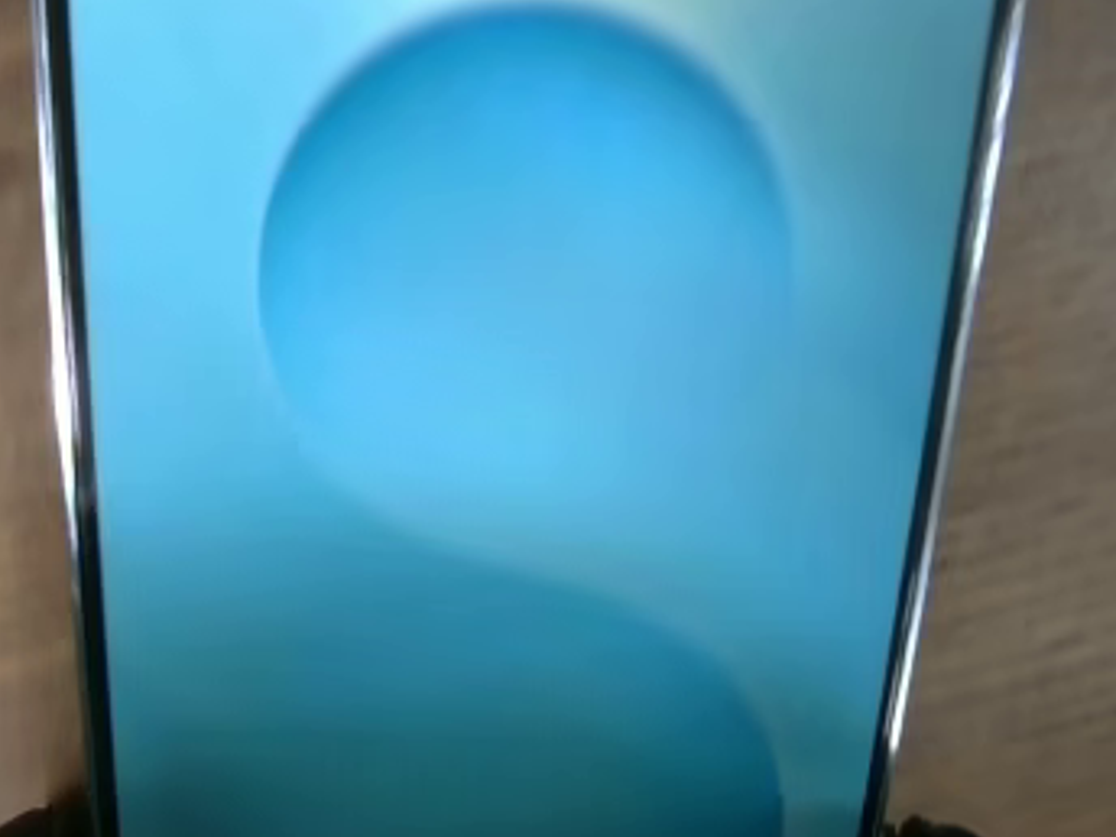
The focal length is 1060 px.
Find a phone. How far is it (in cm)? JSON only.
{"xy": [517, 176], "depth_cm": 7.6}
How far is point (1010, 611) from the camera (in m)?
0.102
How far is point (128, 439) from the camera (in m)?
0.079
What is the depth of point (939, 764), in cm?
10.6
